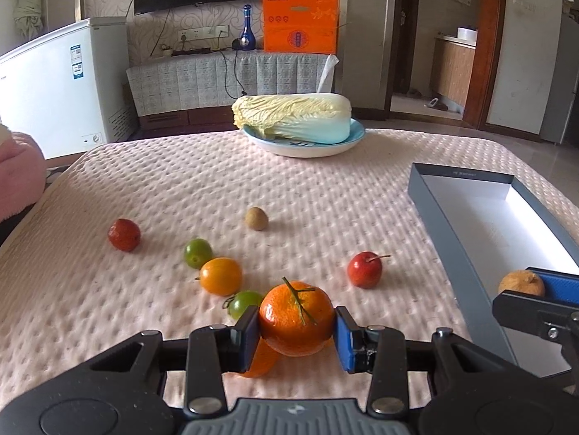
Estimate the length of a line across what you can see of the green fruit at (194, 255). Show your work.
Actual span: about 2.5 cm
Edges: (186, 262), (208, 243)
Span in pixels = sqrt((208 - 186)^2 + (262 - 243)^2) = 29 px
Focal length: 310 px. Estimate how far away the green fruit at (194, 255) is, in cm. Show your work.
Distance = focal length * actual span / span in pixels = 310 * 2.5 / 29 = 26.7 cm
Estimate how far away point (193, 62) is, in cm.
144.0
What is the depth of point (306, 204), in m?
0.356
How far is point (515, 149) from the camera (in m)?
2.063
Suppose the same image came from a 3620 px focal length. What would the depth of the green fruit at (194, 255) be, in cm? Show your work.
Distance = focal length * actual span / span in pixels = 3620 * 2.5 / 29 = 312.1 cm
